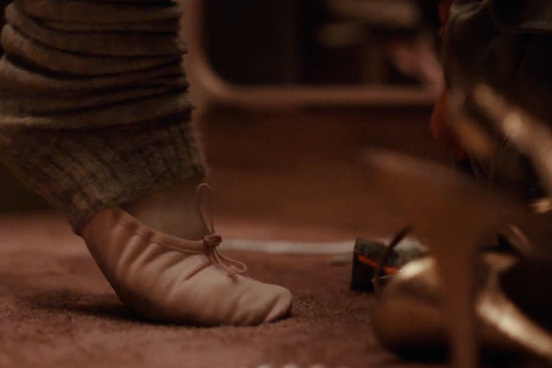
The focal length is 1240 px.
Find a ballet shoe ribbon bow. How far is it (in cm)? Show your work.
Location: (215, 237)
Opposite edges: (197, 186), (232, 278)
Size in the image = √((232 − 197)² + (278 − 186)²) = 98 px
Physical size ≈ 5.8 cm
Distance from the camera = focal length × physical size ÷ size in the image = 1240 × 5.8 ÷ 98 = 73.4 cm
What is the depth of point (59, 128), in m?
0.73
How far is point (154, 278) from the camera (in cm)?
70.8
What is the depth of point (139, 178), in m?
0.72
